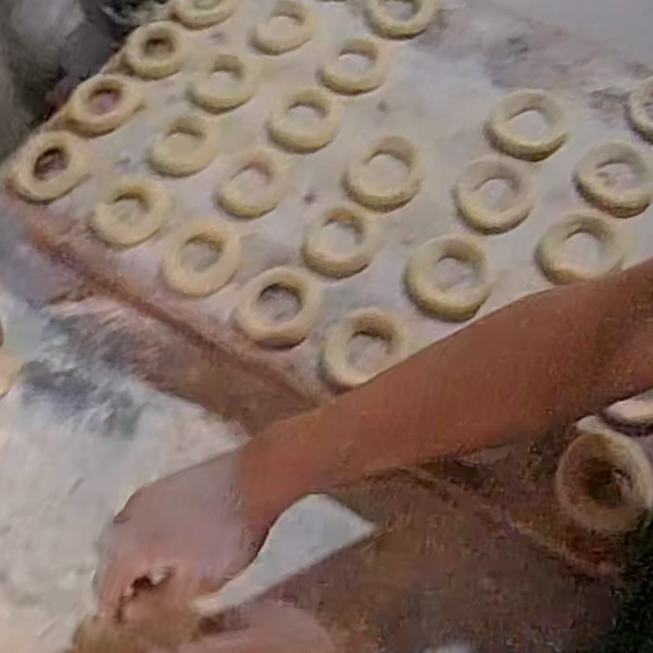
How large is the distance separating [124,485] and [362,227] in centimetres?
28.5

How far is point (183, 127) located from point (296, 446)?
0.364 meters

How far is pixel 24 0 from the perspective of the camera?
73.68 inches

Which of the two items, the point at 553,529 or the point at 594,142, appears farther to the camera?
the point at 594,142

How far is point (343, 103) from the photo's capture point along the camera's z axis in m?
0.697

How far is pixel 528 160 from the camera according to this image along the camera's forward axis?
2.135 ft

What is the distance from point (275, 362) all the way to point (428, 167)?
220mm

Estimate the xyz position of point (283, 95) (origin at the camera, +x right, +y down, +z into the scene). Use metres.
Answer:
(-0.039, -0.212, 0.702)

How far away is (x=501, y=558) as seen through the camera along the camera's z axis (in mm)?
539

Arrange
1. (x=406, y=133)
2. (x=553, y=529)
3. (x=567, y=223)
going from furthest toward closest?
(x=406, y=133), (x=567, y=223), (x=553, y=529)

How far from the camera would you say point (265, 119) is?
693mm

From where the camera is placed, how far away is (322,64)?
0.716m

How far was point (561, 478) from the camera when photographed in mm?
539

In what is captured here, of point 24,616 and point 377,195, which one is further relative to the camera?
point 377,195

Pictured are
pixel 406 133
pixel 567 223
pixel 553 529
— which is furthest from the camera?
pixel 406 133

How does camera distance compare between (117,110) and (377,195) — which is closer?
(377,195)

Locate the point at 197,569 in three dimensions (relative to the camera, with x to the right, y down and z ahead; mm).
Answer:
(-75, 142, 448)

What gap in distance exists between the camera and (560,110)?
2.221ft

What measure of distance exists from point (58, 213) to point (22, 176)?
0.054 m

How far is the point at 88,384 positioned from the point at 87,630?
0.207m

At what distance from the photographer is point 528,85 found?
2.273 ft

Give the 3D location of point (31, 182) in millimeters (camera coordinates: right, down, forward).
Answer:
(-262, -128, 691)

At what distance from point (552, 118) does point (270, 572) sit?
457 mm
